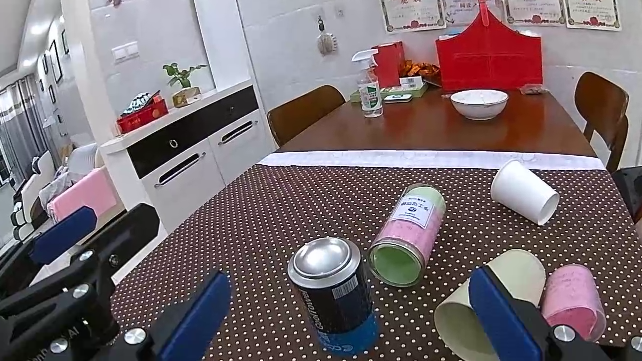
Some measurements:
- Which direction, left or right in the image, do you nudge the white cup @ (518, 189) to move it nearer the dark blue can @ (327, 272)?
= left
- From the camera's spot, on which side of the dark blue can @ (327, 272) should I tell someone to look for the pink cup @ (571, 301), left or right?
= right
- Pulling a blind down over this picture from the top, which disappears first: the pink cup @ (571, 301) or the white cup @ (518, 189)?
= the white cup
